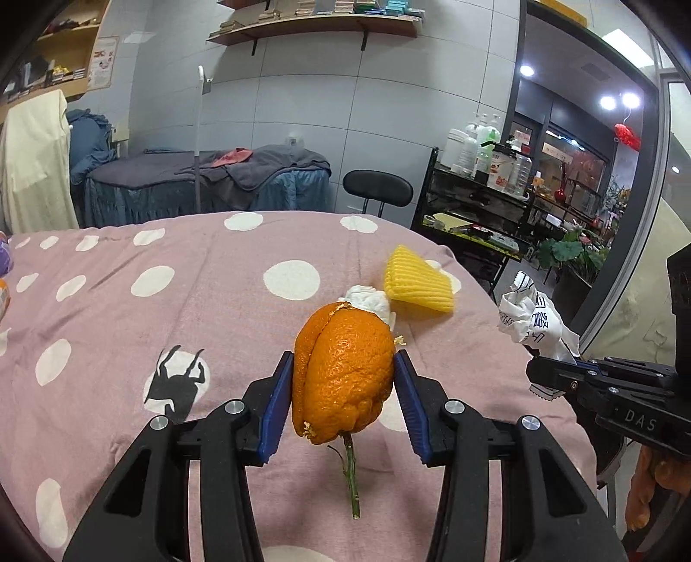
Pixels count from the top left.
Out of the pink polka-dot cloth @ (130, 346) and the orange peel @ (341, 372), closest to the camera is the orange peel.
The wadded white tissue @ (372, 301) sits 282 mm from the camera.
A straight line from the orange peel @ (341, 372) to the pink polka-dot cloth @ (130, 346) would be 242 mm long.
The spot at pixel (442, 409) and the spot at pixel (302, 117) differ in depth, and the closer of them is the spot at pixel (442, 409).
Relative to the camera, the spot at pixel (293, 129) sits at a depth of 1249 mm.
Given the spot at pixel (472, 140) and the spot at pixel (368, 490), the farther one from the lens is the spot at pixel (472, 140).
The z-distance from the camera to the spot at pixel (493, 422) is 73 mm.
The estimated distance from the wadded white tissue @ (372, 301) to the spot at pixel (493, 422) is 213 mm.
